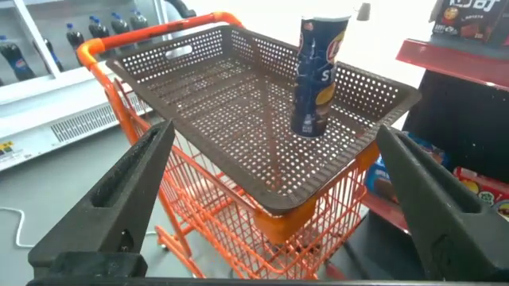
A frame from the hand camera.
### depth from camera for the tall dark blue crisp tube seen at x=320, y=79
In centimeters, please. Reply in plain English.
The tall dark blue crisp tube seen at x=320, y=79 has a depth from the camera of 38.0 cm.

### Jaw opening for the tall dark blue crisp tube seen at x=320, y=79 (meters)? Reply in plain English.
The estimated width of the tall dark blue crisp tube seen at x=320, y=79 is 0.054 m.

